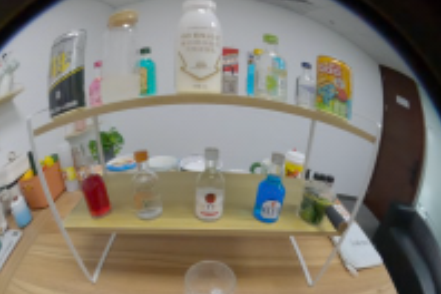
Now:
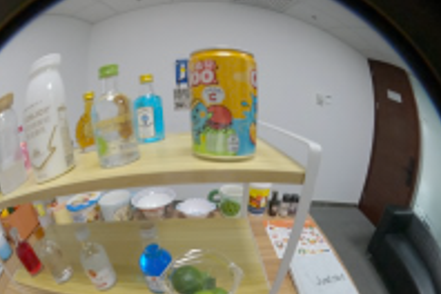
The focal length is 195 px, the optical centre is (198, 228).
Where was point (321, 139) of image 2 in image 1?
[333, 133]
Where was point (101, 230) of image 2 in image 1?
[176, 177]
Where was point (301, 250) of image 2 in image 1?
hidden
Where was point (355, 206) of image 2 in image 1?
[360, 200]
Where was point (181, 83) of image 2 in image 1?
hidden
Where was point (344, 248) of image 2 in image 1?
hidden
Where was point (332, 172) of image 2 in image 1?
[341, 165]
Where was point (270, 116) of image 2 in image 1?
hidden
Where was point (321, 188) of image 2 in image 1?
hidden
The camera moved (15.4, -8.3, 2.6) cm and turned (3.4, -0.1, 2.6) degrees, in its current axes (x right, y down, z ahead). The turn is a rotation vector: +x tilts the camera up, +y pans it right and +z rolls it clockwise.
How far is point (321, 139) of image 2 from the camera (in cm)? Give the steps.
Same point in image 1: (333, 133)
Lens distortion: too large to triangulate
Estimated depth ≈ 170.6 cm
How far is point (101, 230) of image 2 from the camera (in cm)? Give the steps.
Same point in image 1: (176, 177)
Lens distortion: too large to triangulate
Estimated depth ≈ 36.9 cm
